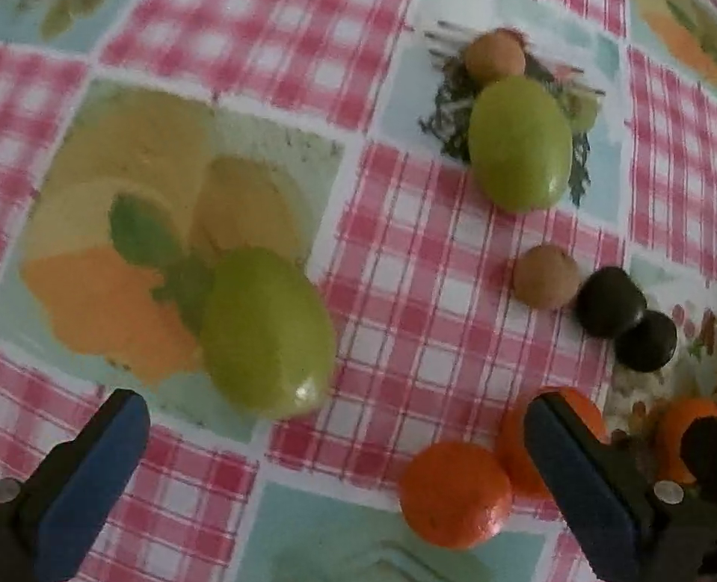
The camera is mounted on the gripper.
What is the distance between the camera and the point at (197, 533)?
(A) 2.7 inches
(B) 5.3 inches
(B)
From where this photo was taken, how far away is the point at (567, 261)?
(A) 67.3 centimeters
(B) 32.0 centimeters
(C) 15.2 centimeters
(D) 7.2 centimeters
(C)
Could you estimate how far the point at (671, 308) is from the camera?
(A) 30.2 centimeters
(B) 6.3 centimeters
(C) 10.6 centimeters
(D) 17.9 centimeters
(D)
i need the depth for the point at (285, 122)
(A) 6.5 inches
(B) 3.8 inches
(A)
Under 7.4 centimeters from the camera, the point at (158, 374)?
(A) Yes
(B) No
(B)
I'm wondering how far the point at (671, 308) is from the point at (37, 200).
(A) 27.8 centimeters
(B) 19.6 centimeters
(A)
